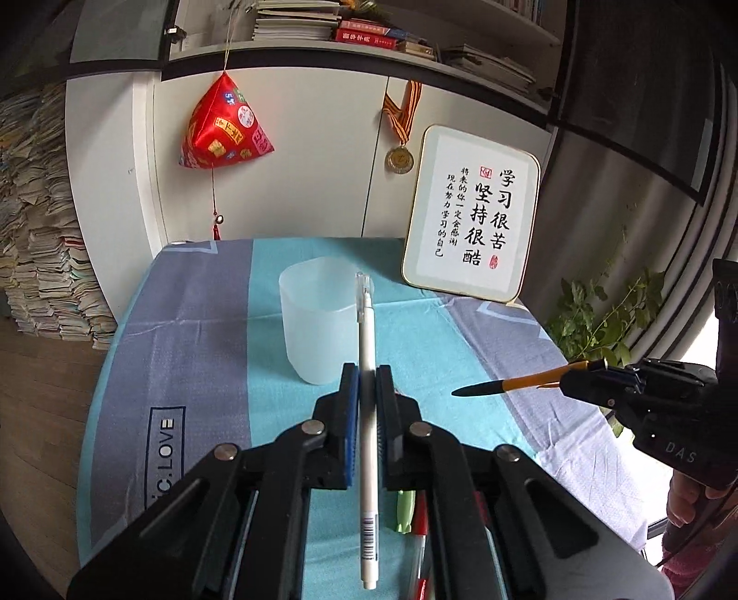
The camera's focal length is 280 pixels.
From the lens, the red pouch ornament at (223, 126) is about 36 cm away.
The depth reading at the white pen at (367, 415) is 11 cm.
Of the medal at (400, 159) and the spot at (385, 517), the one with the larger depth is the medal at (400, 159).
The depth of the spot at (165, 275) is 33 cm.
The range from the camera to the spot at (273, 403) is 23 cm.
